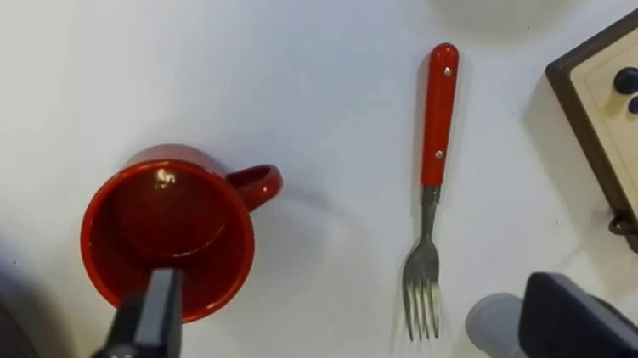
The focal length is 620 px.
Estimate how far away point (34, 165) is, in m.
0.393
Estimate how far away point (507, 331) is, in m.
0.406
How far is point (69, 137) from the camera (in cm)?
38.8
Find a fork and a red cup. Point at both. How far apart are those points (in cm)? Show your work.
Fork: pixel (421, 262), depth: about 42.3 cm
Red cup: pixel (168, 209), depth: about 40.0 cm
Difference in the image plane: about 17.3 cm
Depth difference = 42.3 - 40.0 = 2.3 cm
Total distance = sqrt(difference in the image plane^2 + depth difference^2) = sqrt(17.3^2 + 2.3^2) = 17.5 cm
